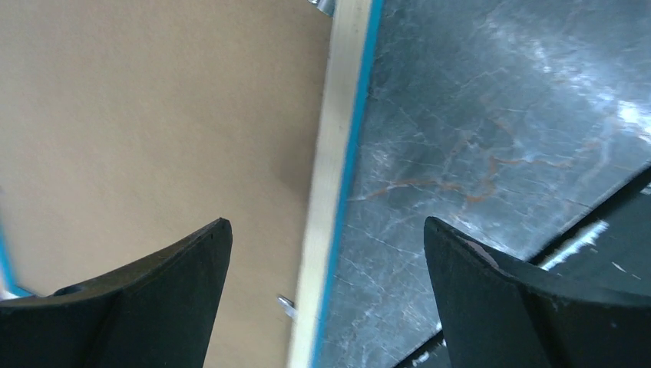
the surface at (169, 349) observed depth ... 91 millimetres
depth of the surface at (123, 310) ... 71 millimetres
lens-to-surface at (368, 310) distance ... 212 millimetres
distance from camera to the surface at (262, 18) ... 173 millimetres
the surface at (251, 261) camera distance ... 230 millimetres
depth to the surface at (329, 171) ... 189 millimetres
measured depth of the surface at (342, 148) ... 182 millimetres
